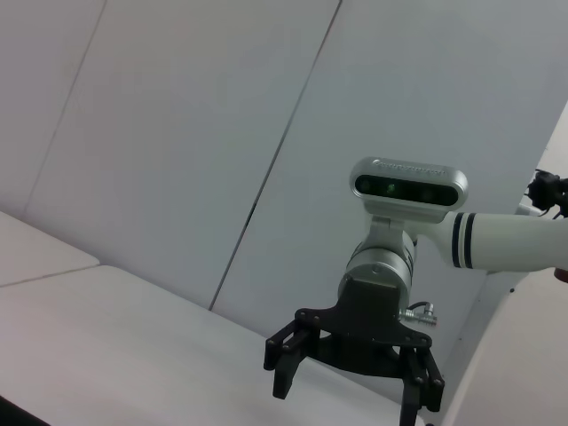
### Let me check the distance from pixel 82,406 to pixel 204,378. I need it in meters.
0.181 m

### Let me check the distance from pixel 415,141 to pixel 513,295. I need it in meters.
1.724 m

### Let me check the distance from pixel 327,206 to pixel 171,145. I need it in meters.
0.279 m

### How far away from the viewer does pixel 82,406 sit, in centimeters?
49.1 cm

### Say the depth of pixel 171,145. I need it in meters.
0.903 m

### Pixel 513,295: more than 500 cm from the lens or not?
No

